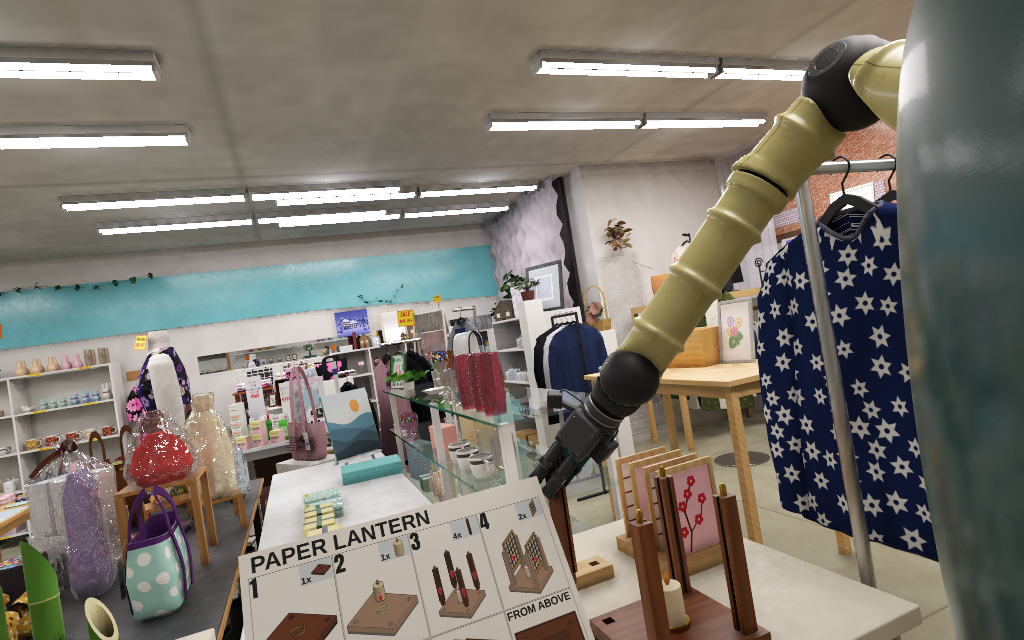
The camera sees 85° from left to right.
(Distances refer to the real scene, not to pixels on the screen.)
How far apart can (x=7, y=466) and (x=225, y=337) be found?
2.224 meters

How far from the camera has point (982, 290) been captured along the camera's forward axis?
0.582 feet

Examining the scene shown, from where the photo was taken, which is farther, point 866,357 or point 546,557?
point 866,357

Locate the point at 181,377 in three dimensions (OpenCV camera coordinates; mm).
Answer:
(-1677, 292, 2826)

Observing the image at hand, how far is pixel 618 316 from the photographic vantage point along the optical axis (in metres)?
5.310

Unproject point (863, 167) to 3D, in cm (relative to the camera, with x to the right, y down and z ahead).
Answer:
(63.6, -27.6, 100.7)

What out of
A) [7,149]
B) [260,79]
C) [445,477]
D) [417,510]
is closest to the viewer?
[417,510]

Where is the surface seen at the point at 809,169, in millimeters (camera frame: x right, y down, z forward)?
(390, -197, 730)

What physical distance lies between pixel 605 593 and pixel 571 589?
263mm

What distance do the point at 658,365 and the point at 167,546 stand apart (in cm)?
121.3

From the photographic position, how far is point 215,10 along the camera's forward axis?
2224mm

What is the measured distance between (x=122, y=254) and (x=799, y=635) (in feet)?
22.443

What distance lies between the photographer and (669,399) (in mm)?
3613

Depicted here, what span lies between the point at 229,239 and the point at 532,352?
12.251ft

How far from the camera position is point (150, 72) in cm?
244.0

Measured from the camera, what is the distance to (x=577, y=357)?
4001mm

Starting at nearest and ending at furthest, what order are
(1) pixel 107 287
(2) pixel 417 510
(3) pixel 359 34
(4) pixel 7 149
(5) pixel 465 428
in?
1. (2) pixel 417 510
2. (5) pixel 465 428
3. (3) pixel 359 34
4. (4) pixel 7 149
5. (1) pixel 107 287

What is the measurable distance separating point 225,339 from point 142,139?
343.9 centimetres

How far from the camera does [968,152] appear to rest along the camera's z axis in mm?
179

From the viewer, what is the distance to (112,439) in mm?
5666

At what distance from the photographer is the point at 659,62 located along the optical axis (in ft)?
10.604

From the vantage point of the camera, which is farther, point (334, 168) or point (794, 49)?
point (334, 168)

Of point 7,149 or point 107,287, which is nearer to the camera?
point 7,149
